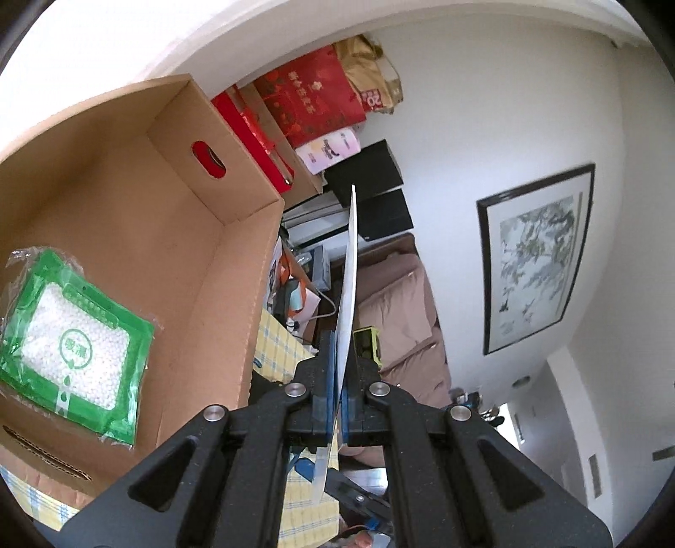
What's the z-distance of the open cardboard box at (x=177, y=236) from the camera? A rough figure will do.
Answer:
approximately 0.28 meters
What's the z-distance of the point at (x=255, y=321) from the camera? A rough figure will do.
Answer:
approximately 0.21 meters
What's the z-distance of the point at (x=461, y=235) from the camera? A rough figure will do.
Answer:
approximately 1.25 meters
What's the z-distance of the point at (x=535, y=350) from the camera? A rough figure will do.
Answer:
approximately 2.18 meters
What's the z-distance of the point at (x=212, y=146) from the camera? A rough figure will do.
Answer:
approximately 0.29 meters
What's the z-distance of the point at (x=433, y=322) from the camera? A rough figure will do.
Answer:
approximately 1.45 meters
